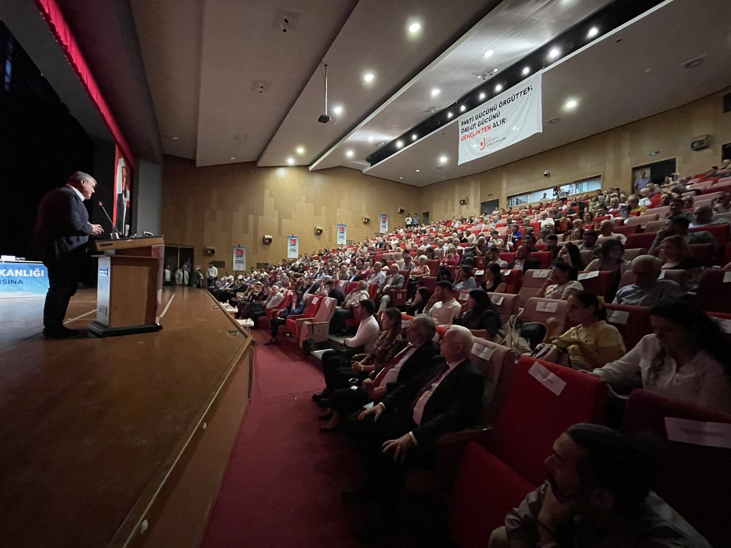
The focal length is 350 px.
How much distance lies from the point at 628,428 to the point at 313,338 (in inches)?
124

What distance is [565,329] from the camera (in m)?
2.02

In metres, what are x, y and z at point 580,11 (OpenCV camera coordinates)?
(3.27, -4.00, 5.26)

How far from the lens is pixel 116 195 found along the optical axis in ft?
20.5

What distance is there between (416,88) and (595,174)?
212 inches

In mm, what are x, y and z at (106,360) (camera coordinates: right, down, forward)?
(-1190, 396, 1586)

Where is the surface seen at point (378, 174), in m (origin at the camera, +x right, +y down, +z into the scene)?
(0.53, -4.00, 13.86)

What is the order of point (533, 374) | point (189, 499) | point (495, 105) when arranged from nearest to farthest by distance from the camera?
point (189, 499)
point (533, 374)
point (495, 105)

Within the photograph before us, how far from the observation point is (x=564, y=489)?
2.42 feet

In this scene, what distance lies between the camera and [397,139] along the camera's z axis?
34.8 ft

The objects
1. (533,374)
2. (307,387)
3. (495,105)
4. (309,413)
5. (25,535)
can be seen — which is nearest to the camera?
(25,535)

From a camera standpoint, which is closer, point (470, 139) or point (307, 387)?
point (307, 387)

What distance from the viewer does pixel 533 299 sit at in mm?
2371

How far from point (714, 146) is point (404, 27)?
680 centimetres

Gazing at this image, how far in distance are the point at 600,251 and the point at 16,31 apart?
579cm

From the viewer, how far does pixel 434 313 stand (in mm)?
2951

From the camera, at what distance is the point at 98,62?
4570 millimetres

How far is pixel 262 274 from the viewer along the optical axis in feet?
30.9

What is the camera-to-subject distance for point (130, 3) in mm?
4395

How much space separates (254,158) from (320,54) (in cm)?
595

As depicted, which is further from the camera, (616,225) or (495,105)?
(495,105)

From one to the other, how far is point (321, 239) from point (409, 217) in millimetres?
4019

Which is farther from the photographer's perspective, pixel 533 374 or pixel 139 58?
pixel 139 58
